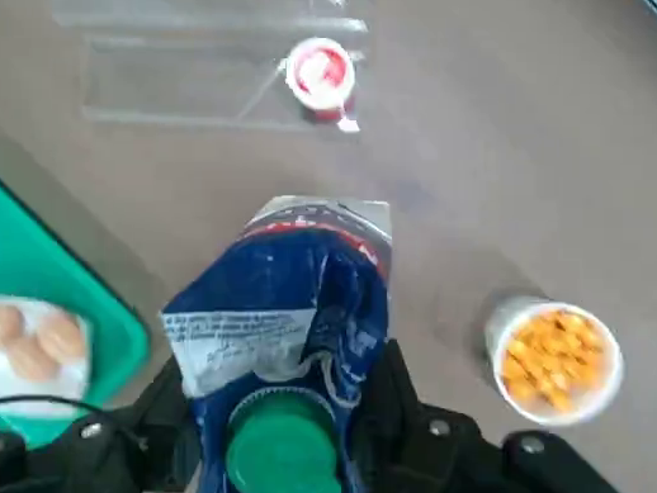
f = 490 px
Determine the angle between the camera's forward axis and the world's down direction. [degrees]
10
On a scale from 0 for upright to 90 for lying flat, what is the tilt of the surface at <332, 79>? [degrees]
83
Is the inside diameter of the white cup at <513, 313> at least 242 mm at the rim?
no
